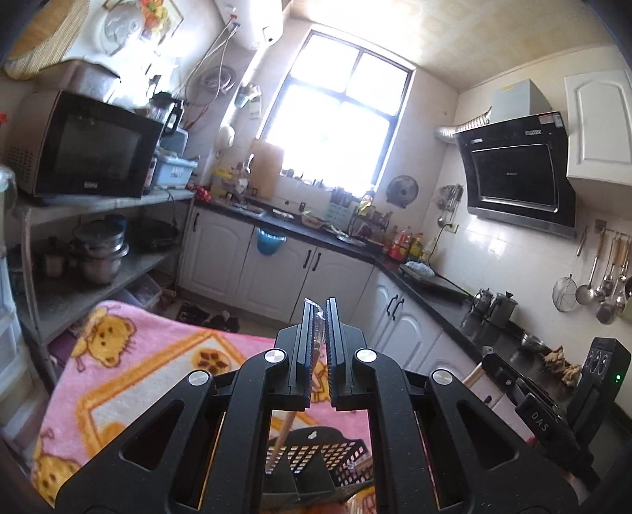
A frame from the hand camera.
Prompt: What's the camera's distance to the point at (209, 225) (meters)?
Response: 1.436 meters

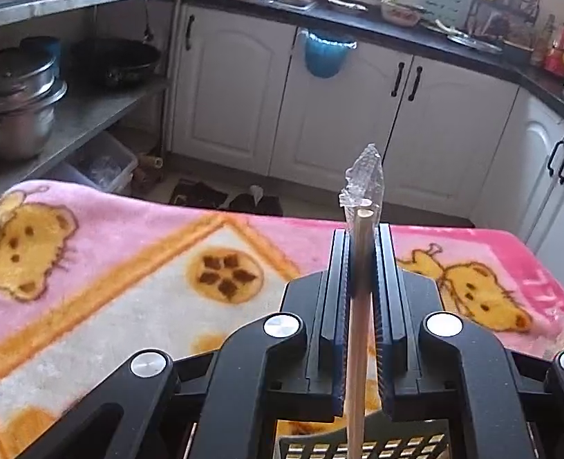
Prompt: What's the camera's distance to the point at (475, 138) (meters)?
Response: 1.418 meters

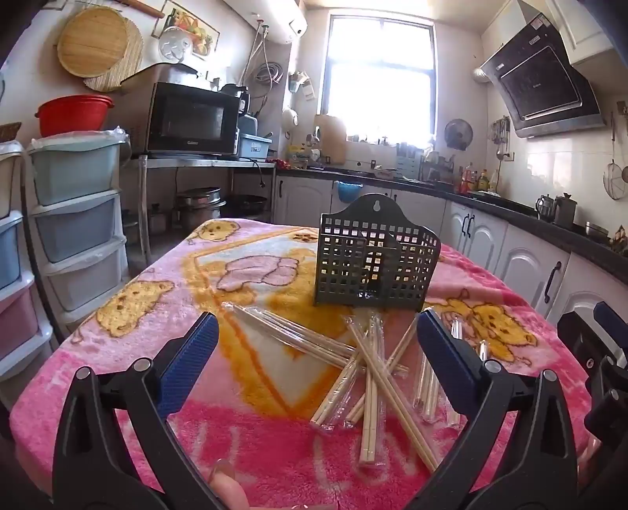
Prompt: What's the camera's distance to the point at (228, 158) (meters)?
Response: 1.142 meters

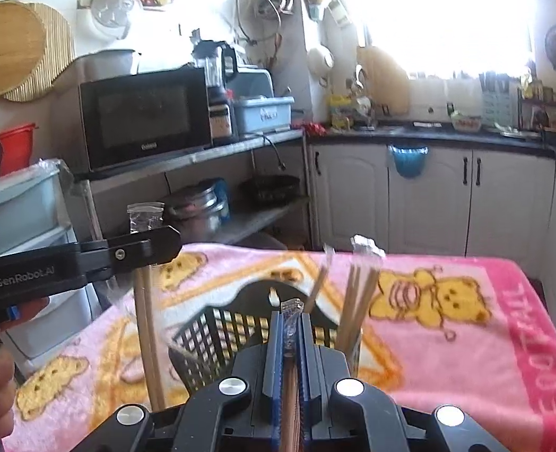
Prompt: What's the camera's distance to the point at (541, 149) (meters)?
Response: 1.036 meters

